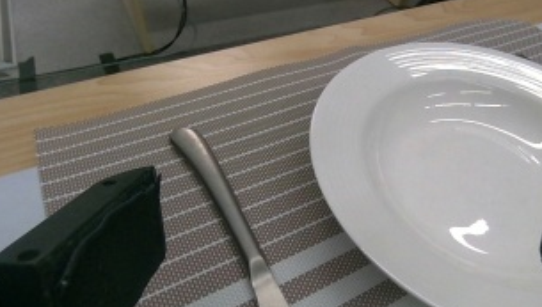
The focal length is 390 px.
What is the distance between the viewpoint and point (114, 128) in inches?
10.30

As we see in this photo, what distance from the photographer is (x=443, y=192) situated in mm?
219

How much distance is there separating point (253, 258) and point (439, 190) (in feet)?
0.383

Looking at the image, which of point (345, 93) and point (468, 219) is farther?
point (345, 93)

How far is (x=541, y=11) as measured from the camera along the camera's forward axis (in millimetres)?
429

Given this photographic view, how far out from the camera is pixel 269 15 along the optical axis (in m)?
1.806

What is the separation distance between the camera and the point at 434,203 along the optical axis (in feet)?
0.700

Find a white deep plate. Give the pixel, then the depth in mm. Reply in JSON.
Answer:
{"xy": [484, 174], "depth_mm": 229}

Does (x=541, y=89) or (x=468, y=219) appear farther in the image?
(x=541, y=89)

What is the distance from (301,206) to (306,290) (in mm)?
50

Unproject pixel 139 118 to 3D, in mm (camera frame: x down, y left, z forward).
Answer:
(-23, 87, 270)

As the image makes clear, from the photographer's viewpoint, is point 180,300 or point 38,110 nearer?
point 180,300

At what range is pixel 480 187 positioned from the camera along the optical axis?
0.729ft

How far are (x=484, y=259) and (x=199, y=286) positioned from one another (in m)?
0.146

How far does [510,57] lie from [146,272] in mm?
284

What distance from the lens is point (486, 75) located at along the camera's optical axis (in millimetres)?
261

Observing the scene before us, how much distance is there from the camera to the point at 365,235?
168 mm

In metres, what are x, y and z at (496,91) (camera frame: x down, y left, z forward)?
(-0.044, -0.159, 0.257)

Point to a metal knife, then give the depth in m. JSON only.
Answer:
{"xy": [253, 247], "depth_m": 0.196}
